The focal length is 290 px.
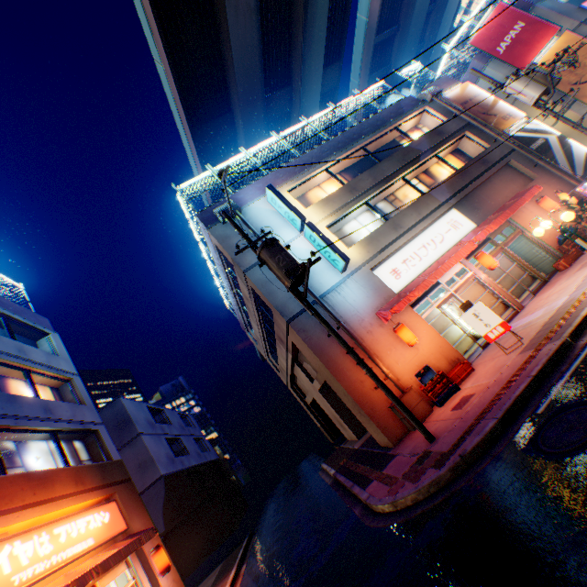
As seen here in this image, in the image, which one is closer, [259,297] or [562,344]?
[562,344]

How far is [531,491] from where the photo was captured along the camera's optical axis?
4.16 metres

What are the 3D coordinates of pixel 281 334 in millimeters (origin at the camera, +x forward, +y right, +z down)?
(14273, -602, 1985)

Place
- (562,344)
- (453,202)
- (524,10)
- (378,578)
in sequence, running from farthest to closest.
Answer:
(524,10) > (453,202) > (562,344) > (378,578)

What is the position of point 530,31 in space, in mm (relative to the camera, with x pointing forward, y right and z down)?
(18734, 15134, -16715)

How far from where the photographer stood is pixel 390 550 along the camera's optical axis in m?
5.54

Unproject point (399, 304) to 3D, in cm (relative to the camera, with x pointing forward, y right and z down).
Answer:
(1116, 403, 40)

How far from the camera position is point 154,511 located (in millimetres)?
17172

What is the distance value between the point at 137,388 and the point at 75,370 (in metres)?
66.0

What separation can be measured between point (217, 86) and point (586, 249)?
85.4ft

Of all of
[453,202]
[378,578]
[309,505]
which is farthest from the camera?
[453,202]

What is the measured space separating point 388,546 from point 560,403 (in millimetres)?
4217

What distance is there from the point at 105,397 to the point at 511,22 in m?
89.1

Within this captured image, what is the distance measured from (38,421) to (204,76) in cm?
2450

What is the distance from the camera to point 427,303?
570 inches

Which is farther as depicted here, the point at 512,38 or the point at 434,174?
the point at 512,38

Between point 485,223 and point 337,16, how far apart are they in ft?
83.7

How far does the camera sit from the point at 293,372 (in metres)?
20.4

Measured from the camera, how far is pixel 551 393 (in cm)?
584

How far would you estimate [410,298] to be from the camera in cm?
1128

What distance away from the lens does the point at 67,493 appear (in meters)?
9.56

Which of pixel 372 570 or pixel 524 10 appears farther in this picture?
pixel 524 10

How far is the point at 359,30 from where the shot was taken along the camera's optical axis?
29547 millimetres
